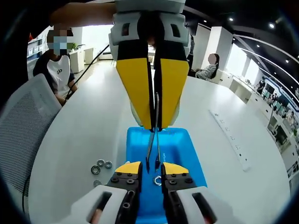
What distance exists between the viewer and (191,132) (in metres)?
0.275

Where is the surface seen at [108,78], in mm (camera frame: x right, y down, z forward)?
(-217, -177, 492)

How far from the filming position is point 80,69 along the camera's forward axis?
2534 mm

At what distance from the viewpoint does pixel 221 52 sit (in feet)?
9.178

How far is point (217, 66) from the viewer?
155.2 cm

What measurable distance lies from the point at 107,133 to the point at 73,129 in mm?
101

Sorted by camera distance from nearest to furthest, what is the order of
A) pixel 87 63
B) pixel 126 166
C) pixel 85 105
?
pixel 126 166, pixel 85 105, pixel 87 63

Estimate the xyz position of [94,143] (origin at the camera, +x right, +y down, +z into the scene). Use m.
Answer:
(-0.126, 0.069, 0.204)

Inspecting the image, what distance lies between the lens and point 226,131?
0.981 ft

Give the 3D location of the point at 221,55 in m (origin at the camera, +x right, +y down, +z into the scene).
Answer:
(2.744, -2.238, 2.887)

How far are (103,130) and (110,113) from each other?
0.064 metres

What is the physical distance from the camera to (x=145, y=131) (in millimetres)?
194

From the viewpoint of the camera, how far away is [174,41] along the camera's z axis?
6.9cm

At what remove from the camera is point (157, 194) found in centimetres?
13.9

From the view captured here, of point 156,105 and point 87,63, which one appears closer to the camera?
point 156,105

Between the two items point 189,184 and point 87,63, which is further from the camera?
point 87,63

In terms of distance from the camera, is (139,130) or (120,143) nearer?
(139,130)

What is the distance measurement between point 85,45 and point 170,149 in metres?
4.886

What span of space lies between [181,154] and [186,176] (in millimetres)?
141

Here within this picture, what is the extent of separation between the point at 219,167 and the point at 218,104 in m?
0.368

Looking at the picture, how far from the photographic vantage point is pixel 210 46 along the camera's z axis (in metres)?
2.972

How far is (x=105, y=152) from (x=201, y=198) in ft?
0.655

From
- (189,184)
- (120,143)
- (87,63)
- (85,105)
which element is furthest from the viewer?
(87,63)
